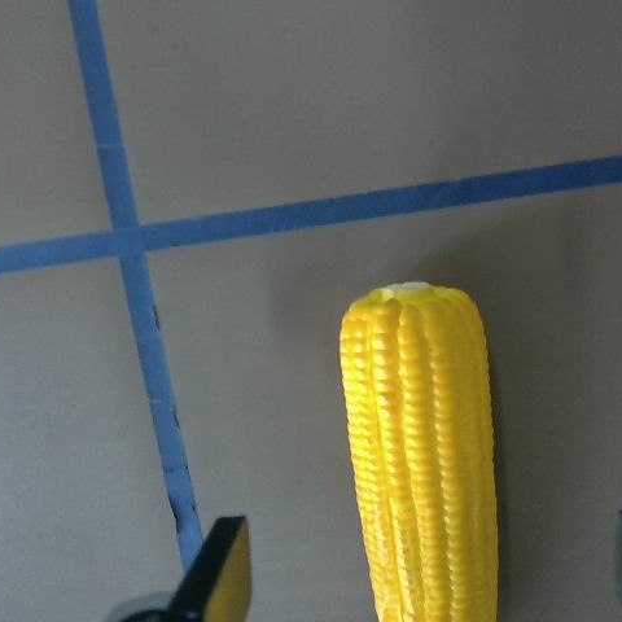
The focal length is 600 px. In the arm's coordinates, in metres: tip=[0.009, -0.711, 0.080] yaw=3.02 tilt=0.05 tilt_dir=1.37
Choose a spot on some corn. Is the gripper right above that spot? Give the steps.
Corn: pixel (412, 344)
Going straight down, the gripper lands at: (419, 472)
Error right in the image ≈ -0.001 m
Error up in the image ≈ 0.042 m
Image right, in the arm's axes = (cos(yaw), sin(yaw)) = (cos(3.02), sin(3.02)) = (-0.993, 0.121)
Image up, in the arm's axes = (-sin(yaw), cos(yaw)) = (-0.121, -0.993)
Move = error right × image right + error up × image up = -0.001 × (-0.993, 0.121) + 0.042 × (-0.121, -0.993) = (-0.004, -0.042) m
Goal = tip + move = (0.009, -0.711) + (-0.004, -0.042) = (0.005, -0.753) m
Distance to move = √((-0.004)² + (-0.042)²) = 0.042 m
Lined up (within 0.02 m)? 0.042 ≥ 0.02, so no
